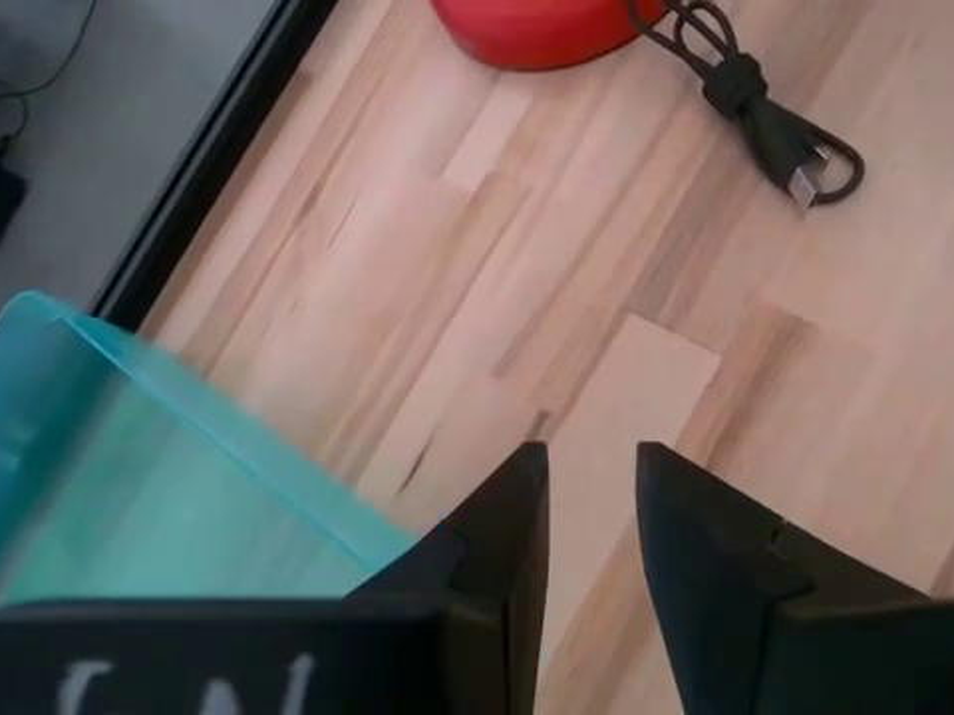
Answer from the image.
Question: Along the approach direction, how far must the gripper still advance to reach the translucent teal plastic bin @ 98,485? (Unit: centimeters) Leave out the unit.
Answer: 20.3

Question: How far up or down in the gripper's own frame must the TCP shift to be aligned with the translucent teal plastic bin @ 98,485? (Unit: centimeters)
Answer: down by 12.4

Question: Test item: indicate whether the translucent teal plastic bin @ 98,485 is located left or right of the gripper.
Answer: left

